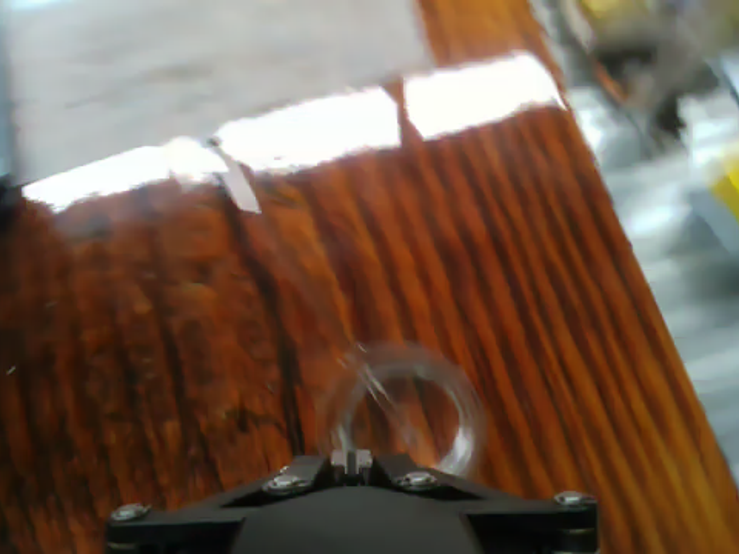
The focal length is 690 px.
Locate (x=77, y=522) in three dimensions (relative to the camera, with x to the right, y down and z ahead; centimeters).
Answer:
(-20.8, 17.5, 50.0)

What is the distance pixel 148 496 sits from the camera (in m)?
0.499

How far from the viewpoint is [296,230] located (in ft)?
1.640

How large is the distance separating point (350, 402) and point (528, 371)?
0.130 m

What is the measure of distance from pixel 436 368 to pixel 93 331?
0.248 meters

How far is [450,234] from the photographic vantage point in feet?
1.637

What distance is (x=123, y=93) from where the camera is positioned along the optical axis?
1.645 feet

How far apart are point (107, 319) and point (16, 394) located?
0.277 feet

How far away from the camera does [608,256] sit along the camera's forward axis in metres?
0.498

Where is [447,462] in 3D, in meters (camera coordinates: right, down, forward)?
(0.055, 0.132, 0.499)

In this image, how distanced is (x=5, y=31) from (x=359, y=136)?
0.268 m

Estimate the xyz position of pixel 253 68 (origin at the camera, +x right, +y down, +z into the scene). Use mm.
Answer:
(-84, -151, 501)

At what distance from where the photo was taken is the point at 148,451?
500 mm

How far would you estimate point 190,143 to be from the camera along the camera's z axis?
1.645 ft

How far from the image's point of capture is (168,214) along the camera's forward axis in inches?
19.71

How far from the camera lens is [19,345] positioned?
50.1cm

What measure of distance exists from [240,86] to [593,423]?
0.349 metres

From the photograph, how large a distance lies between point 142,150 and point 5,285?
5.46 inches
